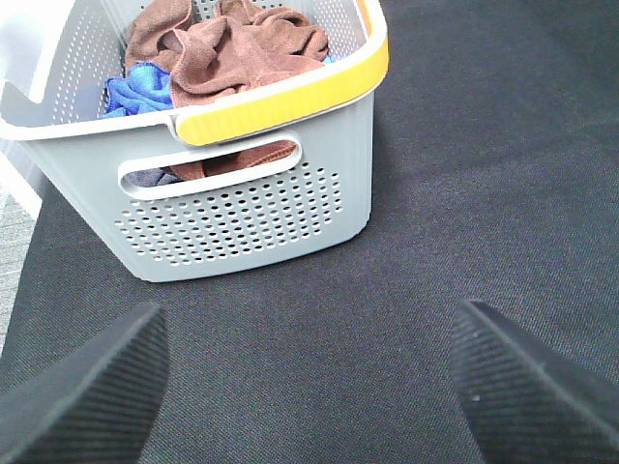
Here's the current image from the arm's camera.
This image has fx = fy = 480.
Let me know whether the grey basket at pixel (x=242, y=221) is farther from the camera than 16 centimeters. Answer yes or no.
Yes.

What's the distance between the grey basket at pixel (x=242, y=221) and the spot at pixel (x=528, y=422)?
30.3 centimeters.

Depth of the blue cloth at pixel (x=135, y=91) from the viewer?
48.4 centimeters.

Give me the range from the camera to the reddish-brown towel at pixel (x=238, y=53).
50.2 centimeters.

